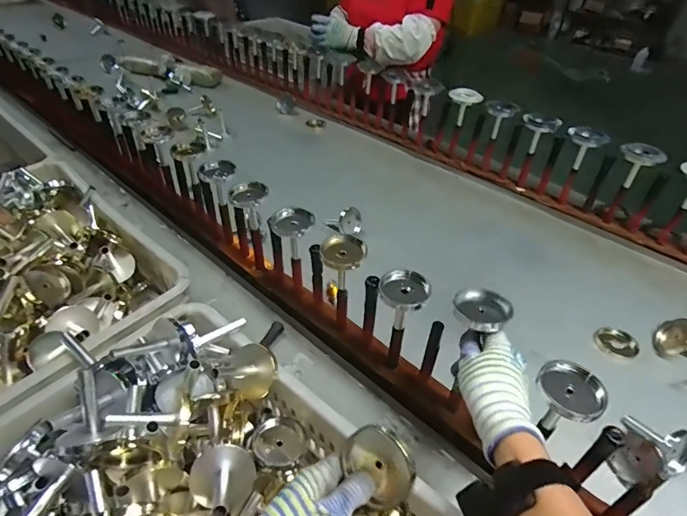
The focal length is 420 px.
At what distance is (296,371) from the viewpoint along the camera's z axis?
2.118 feet

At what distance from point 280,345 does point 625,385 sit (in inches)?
21.25

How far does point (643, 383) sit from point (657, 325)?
0.133m

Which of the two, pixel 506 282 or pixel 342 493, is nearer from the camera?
pixel 342 493

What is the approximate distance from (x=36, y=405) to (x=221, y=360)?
0.690ft

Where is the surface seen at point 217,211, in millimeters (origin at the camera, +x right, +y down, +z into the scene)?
(-244, -90, 821)

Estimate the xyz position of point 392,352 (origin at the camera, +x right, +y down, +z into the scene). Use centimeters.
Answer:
(7.0, 13.5, 60.1)

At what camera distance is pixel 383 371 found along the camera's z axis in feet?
2.048

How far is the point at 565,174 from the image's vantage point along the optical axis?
955 millimetres

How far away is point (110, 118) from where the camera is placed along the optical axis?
1.069 metres

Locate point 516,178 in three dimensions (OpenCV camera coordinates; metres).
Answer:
(0.422, -0.194, 1.032)

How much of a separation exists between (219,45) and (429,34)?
33.53 inches

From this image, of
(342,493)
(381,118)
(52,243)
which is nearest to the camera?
(342,493)

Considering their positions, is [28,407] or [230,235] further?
[230,235]

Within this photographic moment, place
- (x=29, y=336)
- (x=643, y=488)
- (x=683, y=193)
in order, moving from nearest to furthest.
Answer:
(x=643, y=488), (x=29, y=336), (x=683, y=193)

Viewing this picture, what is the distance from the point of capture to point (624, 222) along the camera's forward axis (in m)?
0.914

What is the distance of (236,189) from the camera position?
2.289 feet

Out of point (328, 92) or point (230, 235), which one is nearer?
point (230, 235)

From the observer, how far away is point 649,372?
667 millimetres

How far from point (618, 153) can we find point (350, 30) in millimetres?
955

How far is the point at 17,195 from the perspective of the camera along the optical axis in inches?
30.67

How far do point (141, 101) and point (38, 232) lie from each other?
105.1 cm

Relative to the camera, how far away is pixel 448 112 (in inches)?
43.06
